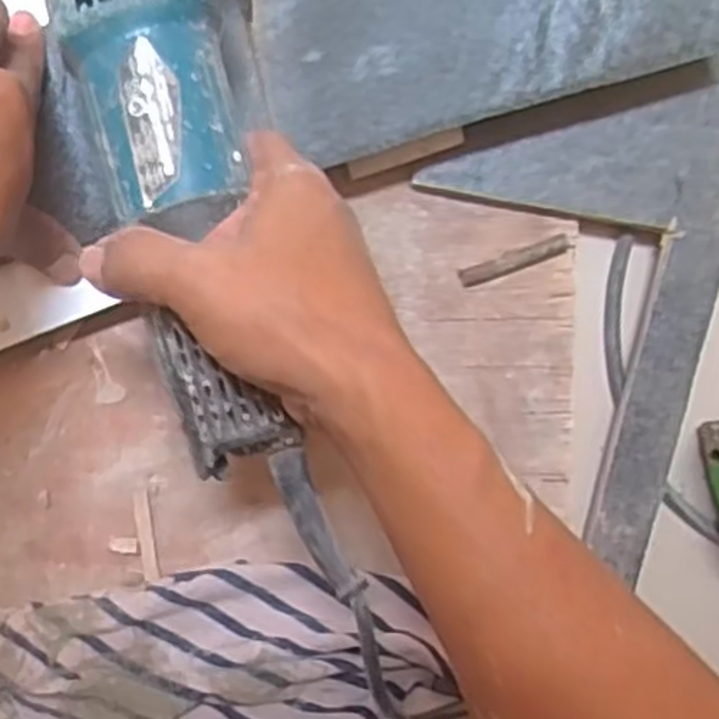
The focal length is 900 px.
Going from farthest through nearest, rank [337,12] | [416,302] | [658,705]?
[416,302] → [337,12] → [658,705]

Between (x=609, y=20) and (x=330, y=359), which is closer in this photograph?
(x=330, y=359)

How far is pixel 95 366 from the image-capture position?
44.3 cm

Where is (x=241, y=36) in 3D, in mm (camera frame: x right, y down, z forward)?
(-53, -139, 407)

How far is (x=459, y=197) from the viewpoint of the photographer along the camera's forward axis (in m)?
0.455

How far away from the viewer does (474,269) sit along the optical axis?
457 millimetres

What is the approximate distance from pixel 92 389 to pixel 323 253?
18.4 centimetres

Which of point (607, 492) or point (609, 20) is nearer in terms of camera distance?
point (609, 20)

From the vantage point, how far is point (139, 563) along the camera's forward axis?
0.443 metres

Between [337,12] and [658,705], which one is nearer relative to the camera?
[658,705]

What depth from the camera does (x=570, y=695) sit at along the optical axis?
278 mm

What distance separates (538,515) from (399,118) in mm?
198

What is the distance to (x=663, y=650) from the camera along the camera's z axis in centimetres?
29.5

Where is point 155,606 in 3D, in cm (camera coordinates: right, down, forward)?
(-9.2, 11.2, 38.9)

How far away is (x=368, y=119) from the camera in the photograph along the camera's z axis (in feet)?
1.363

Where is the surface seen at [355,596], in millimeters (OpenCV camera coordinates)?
(-2, 95, 356)

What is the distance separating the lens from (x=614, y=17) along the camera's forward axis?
0.421m

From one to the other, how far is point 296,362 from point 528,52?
0.648 feet

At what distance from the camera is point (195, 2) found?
0.340m

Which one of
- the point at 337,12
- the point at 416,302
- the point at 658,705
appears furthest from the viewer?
the point at 416,302

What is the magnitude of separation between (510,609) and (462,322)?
19.8 cm

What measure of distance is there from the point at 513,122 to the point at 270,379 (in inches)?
7.90

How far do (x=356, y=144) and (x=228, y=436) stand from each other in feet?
0.501
